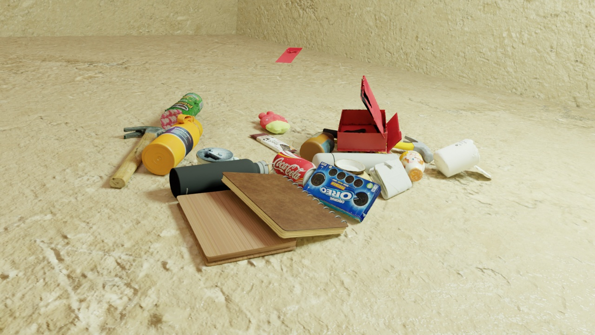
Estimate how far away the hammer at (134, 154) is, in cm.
100.0
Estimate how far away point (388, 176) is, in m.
0.986
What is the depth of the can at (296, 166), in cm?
97.3
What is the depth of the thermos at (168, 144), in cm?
102.2
